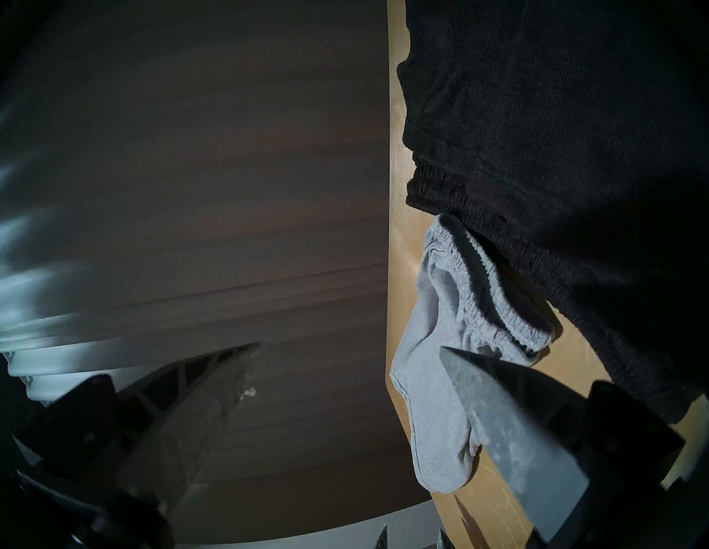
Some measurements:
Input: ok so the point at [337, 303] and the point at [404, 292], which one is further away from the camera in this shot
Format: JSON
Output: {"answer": "point at [337, 303]"}
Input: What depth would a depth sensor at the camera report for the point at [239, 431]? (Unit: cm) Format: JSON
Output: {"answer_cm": 148.9}
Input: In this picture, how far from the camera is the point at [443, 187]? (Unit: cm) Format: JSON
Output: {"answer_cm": 24.0}
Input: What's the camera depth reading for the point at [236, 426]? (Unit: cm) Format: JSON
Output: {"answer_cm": 146.2}
